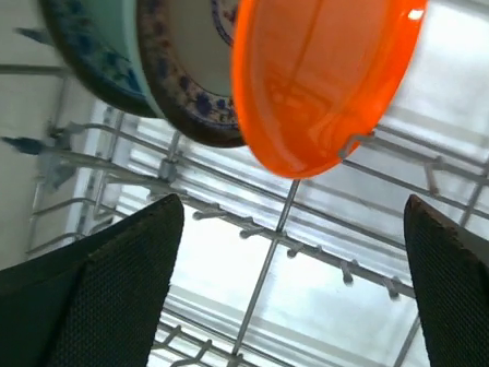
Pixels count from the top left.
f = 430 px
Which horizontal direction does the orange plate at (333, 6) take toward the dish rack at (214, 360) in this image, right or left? left
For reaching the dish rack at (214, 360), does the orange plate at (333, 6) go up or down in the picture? down
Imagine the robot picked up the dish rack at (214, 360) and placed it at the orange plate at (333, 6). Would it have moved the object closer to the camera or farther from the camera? closer
